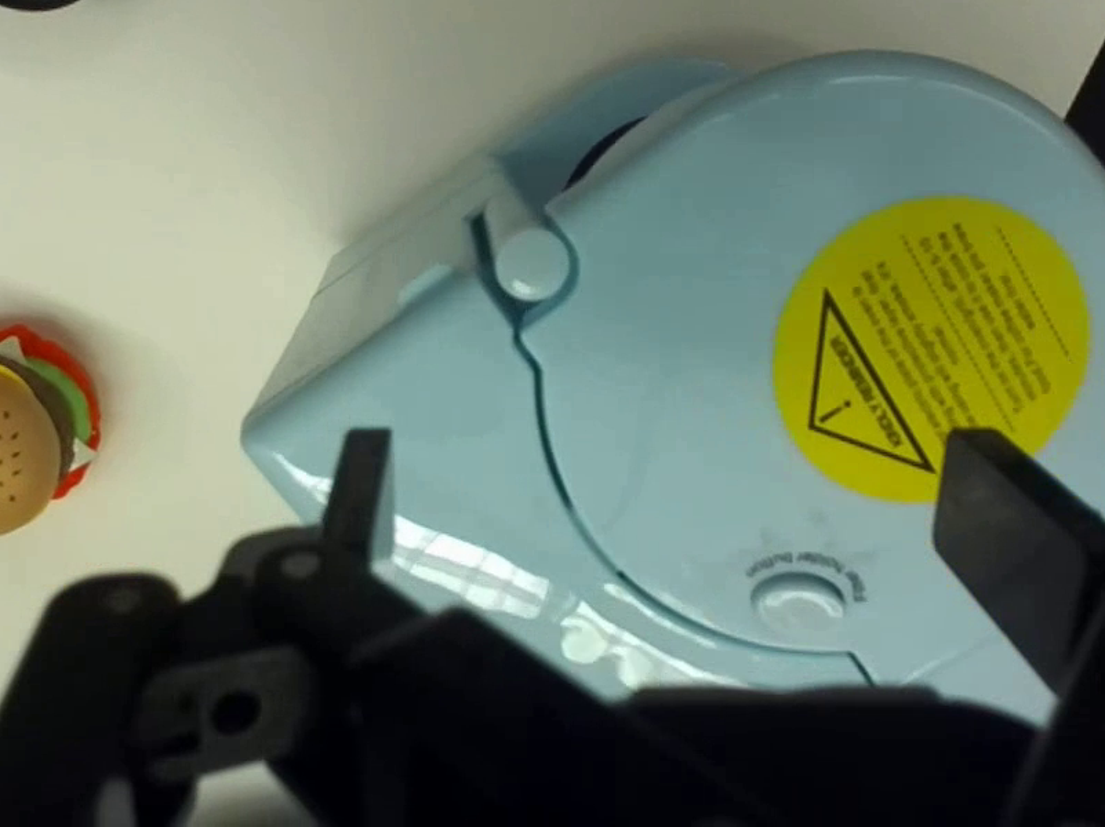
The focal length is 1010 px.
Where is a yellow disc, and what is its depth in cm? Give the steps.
Location: (930, 342)
Edges: (782, 411), (1076, 276)
Apparent span = √((1076 - 782)² + (411 - 276)²) = 324 px
True span ≈ 6.5 cm
Distance = focal length × true span / apparent span = 1010 × 6.5 / 324 = 20.3 cm
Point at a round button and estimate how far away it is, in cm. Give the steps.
Location: (800, 604)
Edges: (753, 603), (844, 603)
Apparent span = 844 - 753 = 91 px
True span ≈ 2.0 cm
Distance = focal length × true span / apparent span = 1010 × 2.0 / 91 = 22.2 cm
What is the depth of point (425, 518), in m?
0.212
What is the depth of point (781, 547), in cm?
21.6
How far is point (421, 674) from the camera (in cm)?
9.1
